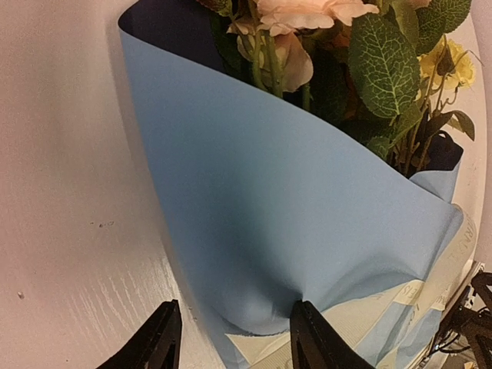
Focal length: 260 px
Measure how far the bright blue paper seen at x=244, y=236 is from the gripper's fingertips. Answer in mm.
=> 35 mm
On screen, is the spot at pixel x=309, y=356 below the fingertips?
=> yes
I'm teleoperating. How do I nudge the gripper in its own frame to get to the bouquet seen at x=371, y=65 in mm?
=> 58 mm right, 90 mm up, 48 mm forward
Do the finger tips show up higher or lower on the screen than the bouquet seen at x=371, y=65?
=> lower
